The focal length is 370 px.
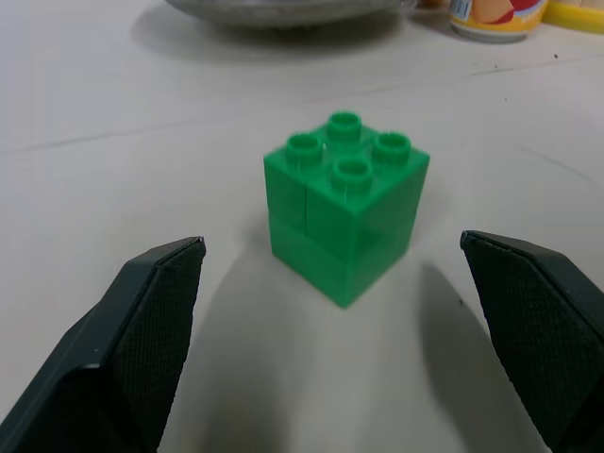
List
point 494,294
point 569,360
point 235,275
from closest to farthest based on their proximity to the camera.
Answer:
point 569,360 → point 494,294 → point 235,275

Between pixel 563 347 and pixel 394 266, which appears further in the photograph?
pixel 394 266

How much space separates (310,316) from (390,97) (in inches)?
5.79

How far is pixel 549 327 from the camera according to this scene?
66 millimetres

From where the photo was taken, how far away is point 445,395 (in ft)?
0.296

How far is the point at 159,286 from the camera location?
70 mm

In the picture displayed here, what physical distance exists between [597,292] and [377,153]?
2.15 inches

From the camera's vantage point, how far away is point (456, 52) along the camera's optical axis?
0.253m

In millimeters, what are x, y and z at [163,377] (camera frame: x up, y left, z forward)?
(-28, 26, 70)

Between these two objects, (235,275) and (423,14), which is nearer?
(235,275)

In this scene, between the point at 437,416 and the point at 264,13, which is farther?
the point at 264,13

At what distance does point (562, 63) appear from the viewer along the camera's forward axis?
9.38 inches

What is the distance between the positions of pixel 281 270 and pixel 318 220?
3.2 centimetres

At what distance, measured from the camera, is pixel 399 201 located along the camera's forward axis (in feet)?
0.323

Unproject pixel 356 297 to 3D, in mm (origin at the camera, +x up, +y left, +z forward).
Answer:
(-21, -16, 110)

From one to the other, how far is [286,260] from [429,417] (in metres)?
0.057

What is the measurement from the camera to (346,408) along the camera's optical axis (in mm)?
90

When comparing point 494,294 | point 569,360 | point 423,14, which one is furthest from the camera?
point 423,14

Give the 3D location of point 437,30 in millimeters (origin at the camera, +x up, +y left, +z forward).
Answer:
(152, -104, 283)

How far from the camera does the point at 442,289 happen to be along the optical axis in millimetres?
114

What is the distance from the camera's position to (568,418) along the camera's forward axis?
0.200 ft

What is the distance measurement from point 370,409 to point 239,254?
6.3cm

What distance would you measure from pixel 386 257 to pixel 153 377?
7.0 cm
